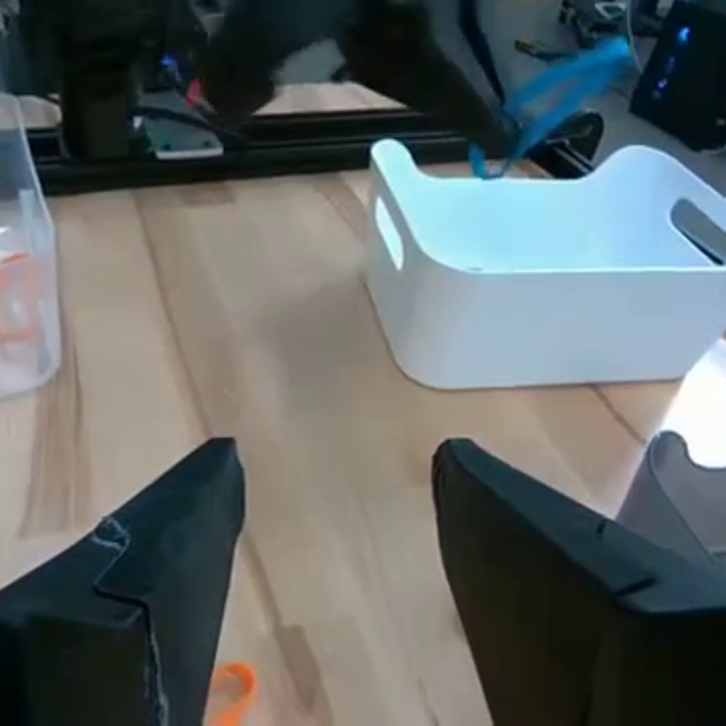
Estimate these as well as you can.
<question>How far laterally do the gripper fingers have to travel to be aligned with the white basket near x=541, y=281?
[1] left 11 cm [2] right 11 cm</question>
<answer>2</answer>
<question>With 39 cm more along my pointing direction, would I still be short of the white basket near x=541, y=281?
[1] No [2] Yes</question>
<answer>1</answer>
